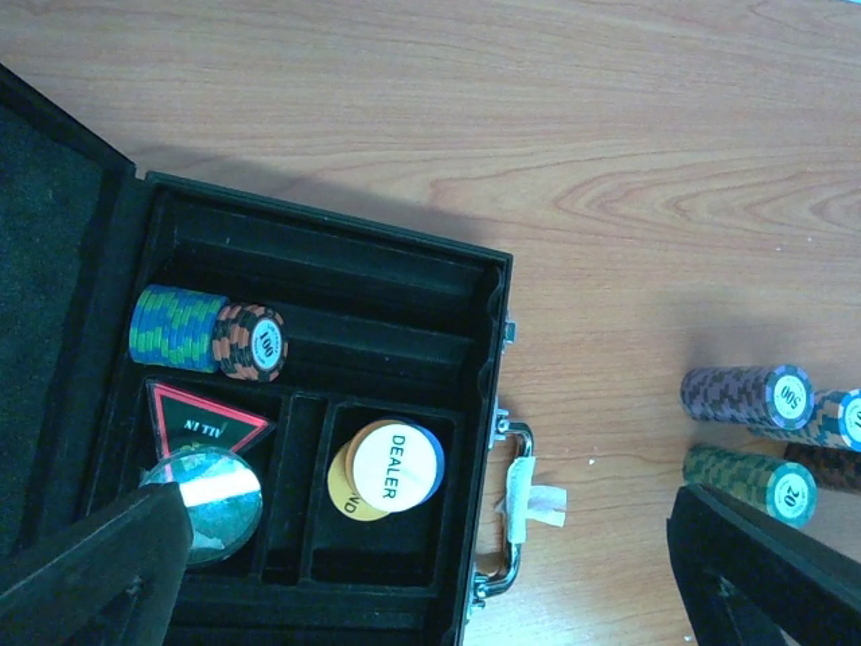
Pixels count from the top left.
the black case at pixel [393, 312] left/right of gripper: left
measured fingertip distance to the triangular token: 214 mm
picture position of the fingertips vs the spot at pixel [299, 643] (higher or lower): higher
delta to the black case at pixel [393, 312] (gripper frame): left by 21 mm, down by 51 mm, forward by 211 mm
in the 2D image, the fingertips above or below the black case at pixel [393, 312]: below
